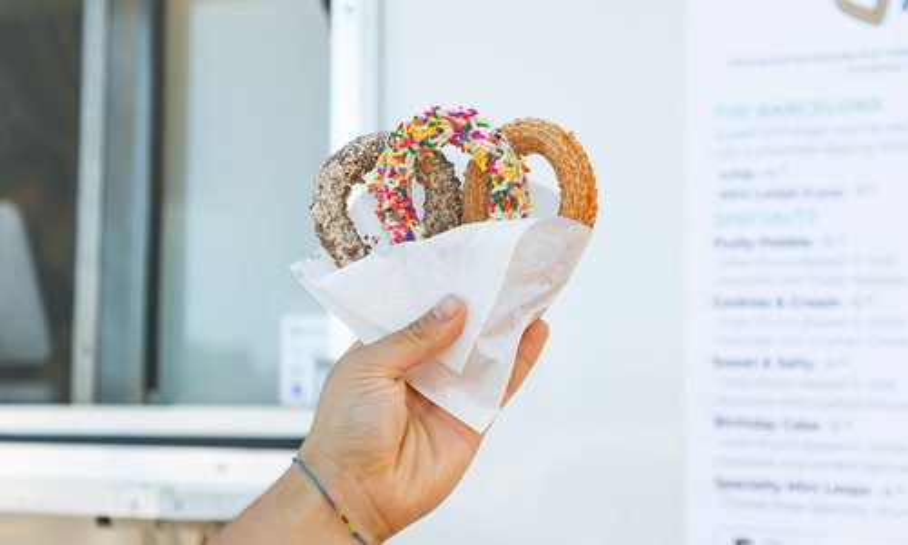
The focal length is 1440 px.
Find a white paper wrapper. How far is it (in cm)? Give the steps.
Pixel: (469, 273)
Opposite edges: (320, 302), (563, 284)
Size in the image = √((563 - 320)² + (302 - 284)²) = 244 px
Physical size ≈ 14.5 cm
Distance = focal length · physical size / size in the image = 1440 · 14.5 / 244 = 85.6 cm
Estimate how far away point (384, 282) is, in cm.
85.8
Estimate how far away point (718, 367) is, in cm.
116.7
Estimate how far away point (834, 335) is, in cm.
114.4
